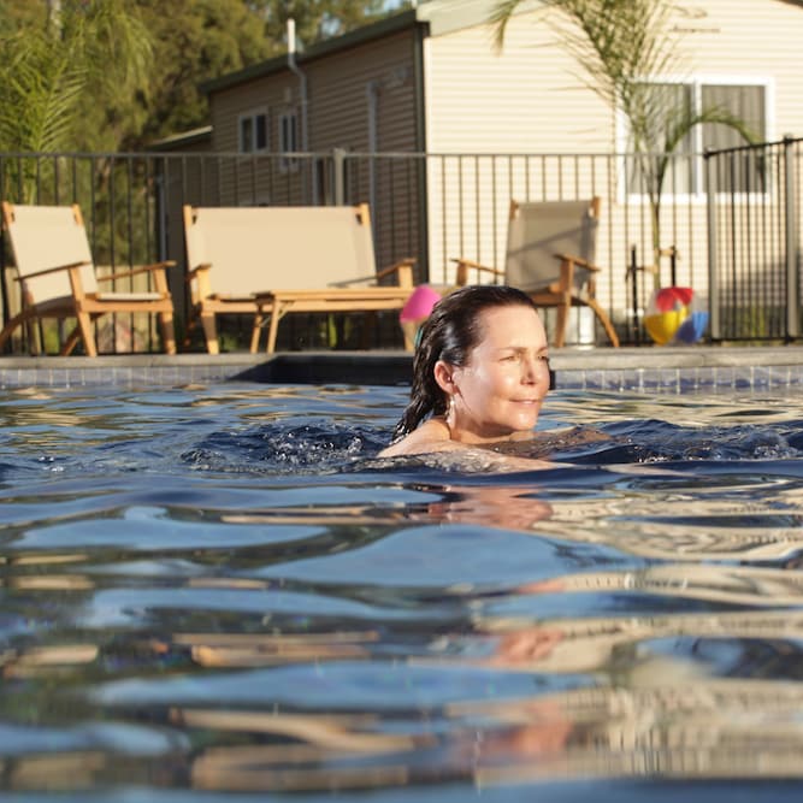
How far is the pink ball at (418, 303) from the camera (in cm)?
1065.6
